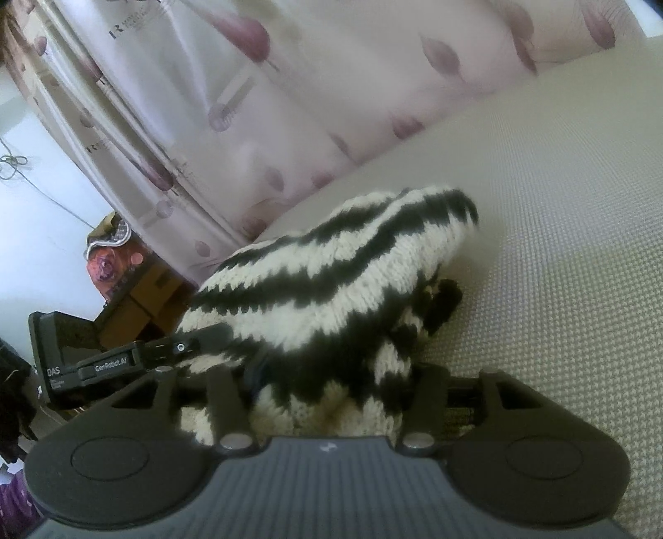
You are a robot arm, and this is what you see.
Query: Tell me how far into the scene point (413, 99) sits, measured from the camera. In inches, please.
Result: 19.0 in.
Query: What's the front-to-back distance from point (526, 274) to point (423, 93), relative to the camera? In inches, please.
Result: 13.1 in.
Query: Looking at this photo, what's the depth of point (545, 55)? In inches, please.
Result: 11.7 in.
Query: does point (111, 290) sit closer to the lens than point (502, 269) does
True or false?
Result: False.
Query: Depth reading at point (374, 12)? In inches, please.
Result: 15.0 in.
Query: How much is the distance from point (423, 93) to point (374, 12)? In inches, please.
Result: 6.9 in.
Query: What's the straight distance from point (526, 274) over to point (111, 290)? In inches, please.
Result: 54.3 in.
